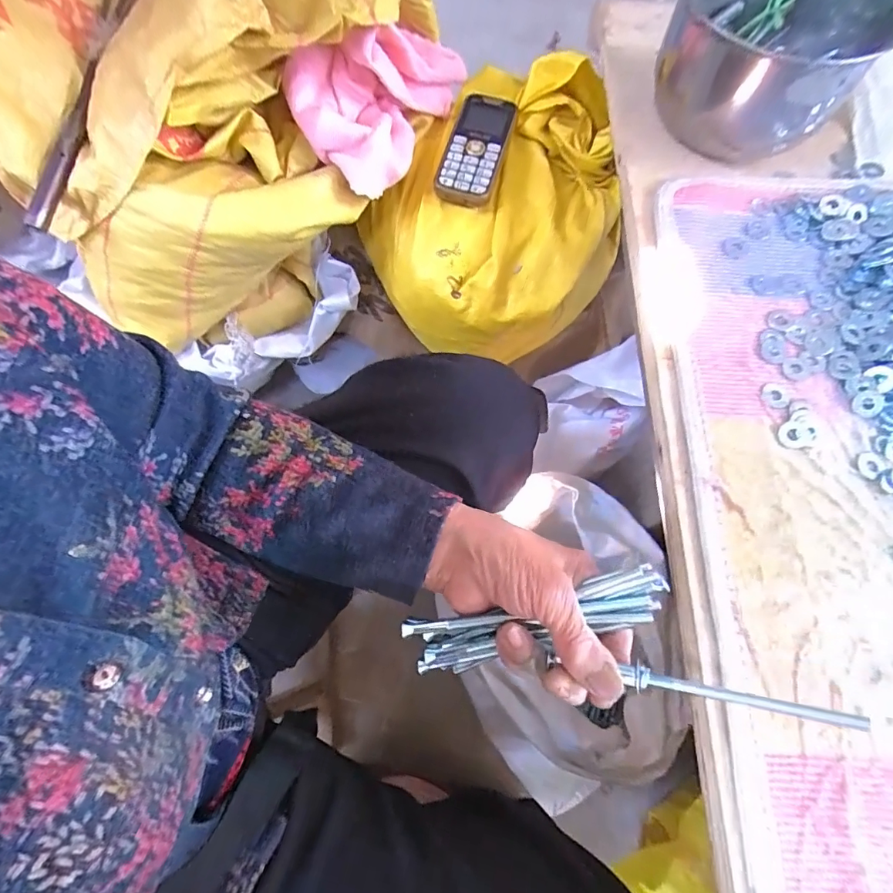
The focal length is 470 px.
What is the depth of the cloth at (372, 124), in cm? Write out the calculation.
Endpoints: (451, 49), (352, 191)
True size ~ 16.2 cm
Apparent size = sqrt((451 - 352)**2 + (191 - 49)**2) = 173 px
Distance = focal length * true size / apparent size = 470 * 16.2 / 173 = 44.0 cm
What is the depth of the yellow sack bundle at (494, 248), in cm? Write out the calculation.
Endpoints: (492, 67), (492, 359)
True size ~ 31.8 cm
Apparent size = 359 - 67 = 292 px
Distance = focal length * true size / apparent size = 470 * 31.8 / 292 = 51.2 cm
